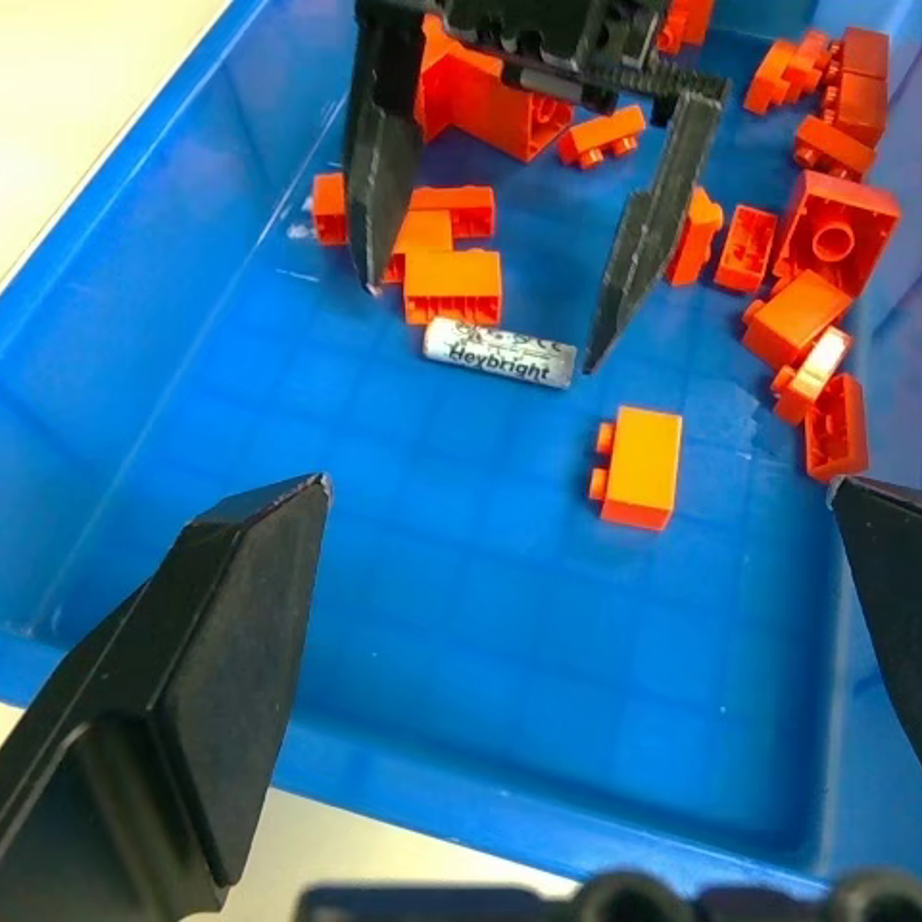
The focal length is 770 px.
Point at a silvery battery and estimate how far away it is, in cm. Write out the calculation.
Position in the image: (498, 358)
Opposite edges: (423, 335), (575, 369)
Span in pixels = √((575 - 423)² + (369 - 335)²) = 156 px
Real span ≈ 4.6 cm
Distance from the camera = focal length · real span / span in pixels = 770 · 4.6 / 156 = 22.7 cm
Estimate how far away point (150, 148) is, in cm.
19.6
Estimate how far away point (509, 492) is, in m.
0.214
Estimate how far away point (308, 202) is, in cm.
26.3
